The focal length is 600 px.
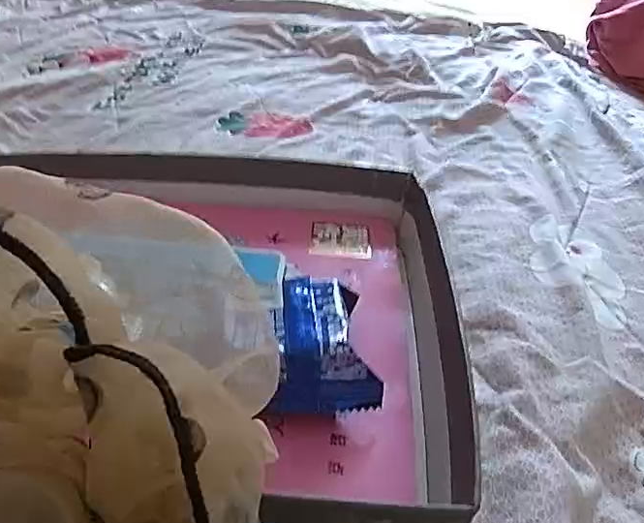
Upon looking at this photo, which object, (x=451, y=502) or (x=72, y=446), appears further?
(x=451, y=502)

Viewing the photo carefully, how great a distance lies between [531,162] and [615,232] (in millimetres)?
102

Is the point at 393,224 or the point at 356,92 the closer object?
the point at 393,224

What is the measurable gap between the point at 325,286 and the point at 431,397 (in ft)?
0.189

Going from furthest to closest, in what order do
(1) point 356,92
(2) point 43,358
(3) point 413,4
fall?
(3) point 413,4 > (1) point 356,92 > (2) point 43,358

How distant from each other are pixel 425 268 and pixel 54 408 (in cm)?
21.8

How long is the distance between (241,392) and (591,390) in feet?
0.661

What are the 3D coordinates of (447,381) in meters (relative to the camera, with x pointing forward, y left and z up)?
(0.207, -0.046, -0.041)

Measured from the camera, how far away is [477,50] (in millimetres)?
743

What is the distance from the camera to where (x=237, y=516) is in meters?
0.082

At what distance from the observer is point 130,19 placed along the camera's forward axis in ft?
2.500

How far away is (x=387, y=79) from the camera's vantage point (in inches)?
23.55

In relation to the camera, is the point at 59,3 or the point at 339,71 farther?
the point at 59,3

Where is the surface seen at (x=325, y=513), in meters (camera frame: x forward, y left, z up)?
(0.142, -0.003, -0.063)

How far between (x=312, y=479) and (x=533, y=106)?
50.2 cm

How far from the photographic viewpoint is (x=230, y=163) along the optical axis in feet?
1.114

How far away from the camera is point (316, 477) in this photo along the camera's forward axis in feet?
0.597

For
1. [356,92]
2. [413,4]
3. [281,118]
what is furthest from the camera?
[413,4]

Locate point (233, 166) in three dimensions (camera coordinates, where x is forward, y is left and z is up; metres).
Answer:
(0.340, 0.049, 0.055)

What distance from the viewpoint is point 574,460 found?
0.210 meters

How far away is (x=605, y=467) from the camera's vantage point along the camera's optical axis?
0.213 meters

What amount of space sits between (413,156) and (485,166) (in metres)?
0.057

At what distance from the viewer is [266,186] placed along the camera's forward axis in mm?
342
